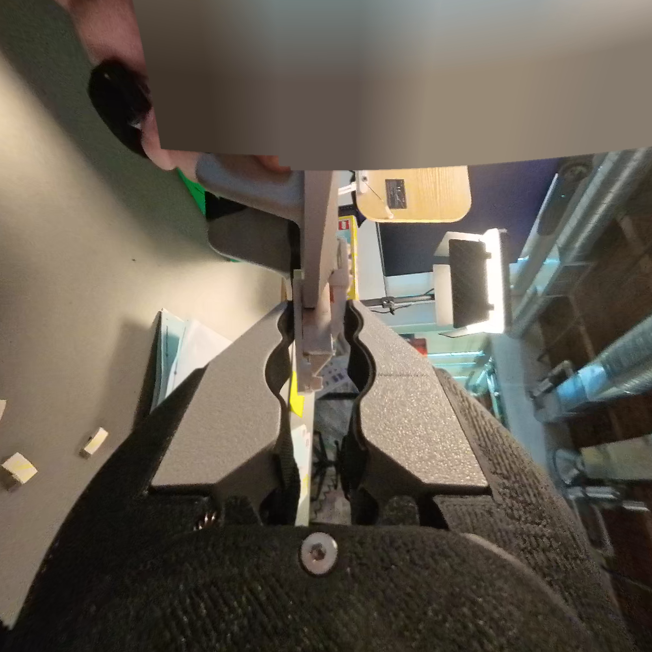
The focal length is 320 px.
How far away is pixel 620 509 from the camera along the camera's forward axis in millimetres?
3443

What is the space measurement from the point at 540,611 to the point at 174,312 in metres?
0.329

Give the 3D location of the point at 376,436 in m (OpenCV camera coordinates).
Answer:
(0.012, 0.026, 0.073)

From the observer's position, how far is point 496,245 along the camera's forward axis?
2.053 ft

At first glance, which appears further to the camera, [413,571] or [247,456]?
[247,456]

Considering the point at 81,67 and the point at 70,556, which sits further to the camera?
the point at 81,67

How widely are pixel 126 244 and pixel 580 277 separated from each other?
4408 mm

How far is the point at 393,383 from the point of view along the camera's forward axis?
0.291 feet

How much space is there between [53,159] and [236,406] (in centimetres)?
24.6

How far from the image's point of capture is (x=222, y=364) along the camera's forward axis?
0.314ft

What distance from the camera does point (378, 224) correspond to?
2.225 metres

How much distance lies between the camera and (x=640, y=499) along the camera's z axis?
3061 millimetres

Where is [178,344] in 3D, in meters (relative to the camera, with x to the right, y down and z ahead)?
(-0.143, 0.019, 0.304)

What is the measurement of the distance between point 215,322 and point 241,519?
35.0 centimetres

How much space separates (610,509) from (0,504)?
5.187 meters

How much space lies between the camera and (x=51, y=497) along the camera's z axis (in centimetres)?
19.1

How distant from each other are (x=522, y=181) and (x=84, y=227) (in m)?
2.126

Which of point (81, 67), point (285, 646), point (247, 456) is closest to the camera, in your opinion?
point (285, 646)

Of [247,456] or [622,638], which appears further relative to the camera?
[247,456]

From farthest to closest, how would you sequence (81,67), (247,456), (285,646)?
(81,67) → (247,456) → (285,646)

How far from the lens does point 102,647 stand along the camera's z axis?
0.040m

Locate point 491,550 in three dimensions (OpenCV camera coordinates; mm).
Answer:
(27, 37, 52)

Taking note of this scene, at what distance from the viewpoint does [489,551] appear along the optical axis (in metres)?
0.051
